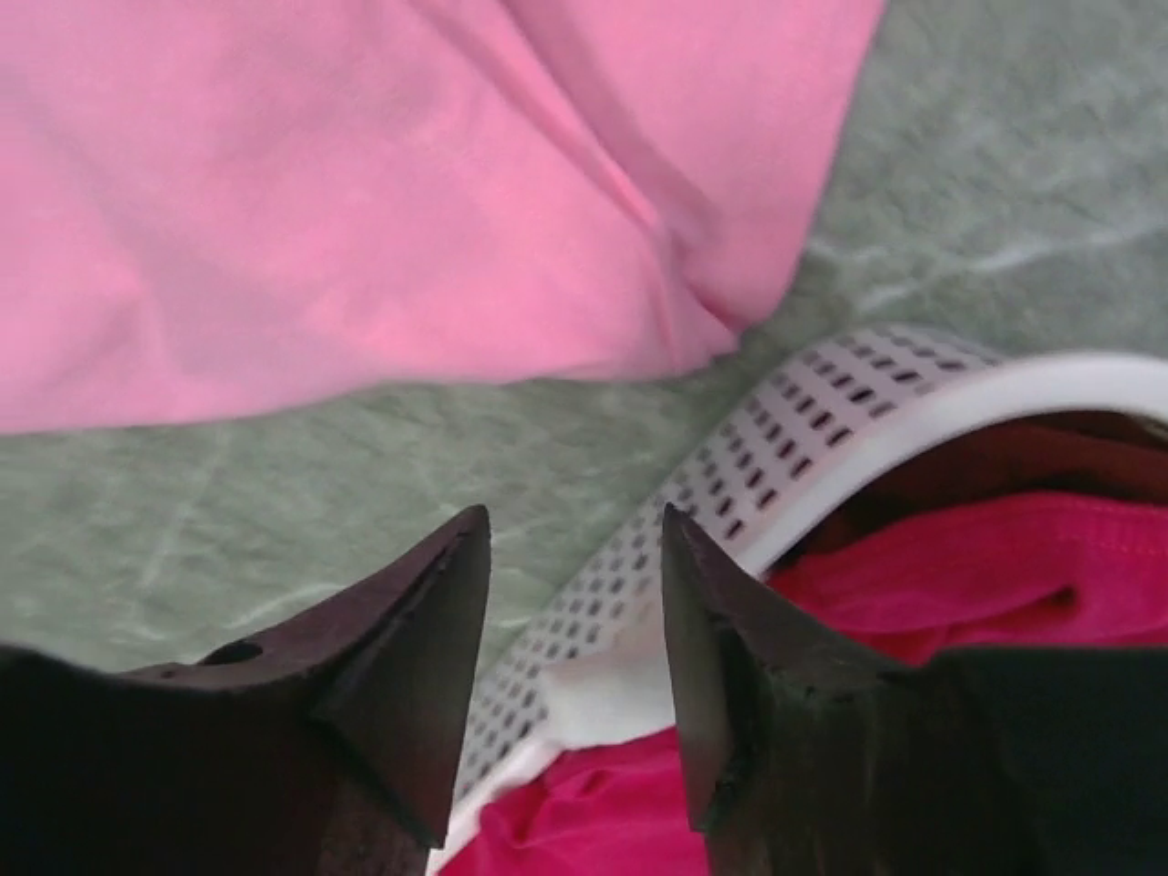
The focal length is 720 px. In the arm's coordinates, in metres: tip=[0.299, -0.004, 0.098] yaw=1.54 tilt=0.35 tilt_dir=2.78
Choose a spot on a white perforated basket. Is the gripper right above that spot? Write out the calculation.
White perforated basket: at (873, 396)
Where the gripper would land: (550, 347)
Offset right in the picture: about 0.077 m
Offset up in the picture: about 0.009 m, ignoring height (the point only appears below the landing spot because of the viewpoint)
Picture right, in the arm's axes = (cos(yaw), sin(yaw)) = (cos(1.54), sin(1.54)) = (0.031, 1.000)
Picture up, in the arm's axes = (-sin(yaw), cos(yaw)) = (-1.000, 0.031)
Move = offset right * picture right + offset up * picture up = 0.077 * (0.031, 1.000) + 0.009 * (-1.000, 0.031) = (-0.007, 0.077) m
Target = tip + move = (0.299, -0.004) + (-0.007, 0.077) = (0.292, 0.073) m
Length of the move = sqrt((-0.007)^2 + 0.077^2) = 0.077 m
Lined up (within 0.02 m)? 0.077 >= 0.02, so no
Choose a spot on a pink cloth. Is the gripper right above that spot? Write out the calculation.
Pink cloth: at (294, 201)
Where the gripper would land: (550, 347)
Offset right in the picture: about -0.056 m
Offset up in the picture: about 0.056 m
Picture right, in the arm's axes = (cos(yaw), sin(yaw)) = (cos(1.54), sin(1.54)) = (0.031, 1.000)
Picture up, in the arm's axes = (-sin(yaw), cos(yaw)) = (-1.000, 0.031)
Move = offset right * picture right + offset up * picture up = -0.056 * (0.031, 1.000) + 0.056 * (-1.000, 0.031) = (-0.058, -0.054) m
Target = tip + move = (0.299, -0.004) + (-0.058, -0.054) = (0.241, -0.058) m
Length of the move = sqrt((-0.058)^2 + (-0.054)^2) = 0.079 m
Lined up (within 0.02 m)? 0.079 >= 0.02, so no
